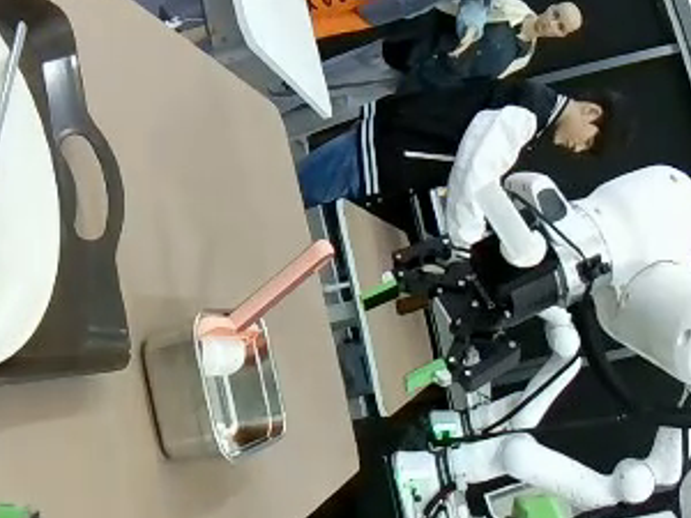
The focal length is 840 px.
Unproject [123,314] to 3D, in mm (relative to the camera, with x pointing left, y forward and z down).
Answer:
(162, 597, 40)

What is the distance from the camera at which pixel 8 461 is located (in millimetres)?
461

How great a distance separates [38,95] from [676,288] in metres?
0.566

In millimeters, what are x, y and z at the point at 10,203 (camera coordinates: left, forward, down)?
(210, 496, -36)

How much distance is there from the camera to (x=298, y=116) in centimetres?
178.0

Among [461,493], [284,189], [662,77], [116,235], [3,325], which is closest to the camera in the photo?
[3,325]

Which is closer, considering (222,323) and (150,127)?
(222,323)

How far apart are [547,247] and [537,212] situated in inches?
1.23

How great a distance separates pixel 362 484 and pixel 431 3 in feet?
6.149

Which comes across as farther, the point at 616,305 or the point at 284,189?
the point at 284,189

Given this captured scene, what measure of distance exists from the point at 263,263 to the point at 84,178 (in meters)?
0.422

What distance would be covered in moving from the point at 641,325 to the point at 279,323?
47.4 centimetres

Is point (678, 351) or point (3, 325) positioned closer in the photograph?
point (3, 325)

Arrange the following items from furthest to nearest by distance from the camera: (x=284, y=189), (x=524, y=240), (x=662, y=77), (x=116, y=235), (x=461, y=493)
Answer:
(x=662, y=77), (x=461, y=493), (x=284, y=189), (x=524, y=240), (x=116, y=235)

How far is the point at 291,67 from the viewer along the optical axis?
155.7cm

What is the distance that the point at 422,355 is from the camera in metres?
2.854

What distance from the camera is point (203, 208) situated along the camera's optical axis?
0.883 metres

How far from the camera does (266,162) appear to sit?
1.173 metres

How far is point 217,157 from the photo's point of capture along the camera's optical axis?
97.0 cm

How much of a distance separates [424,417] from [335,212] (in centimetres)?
73.1

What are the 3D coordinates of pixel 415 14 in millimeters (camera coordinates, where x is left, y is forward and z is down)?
(-289, 3228, -968)

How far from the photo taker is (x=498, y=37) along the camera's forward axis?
327.9cm

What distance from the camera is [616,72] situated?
4684 mm
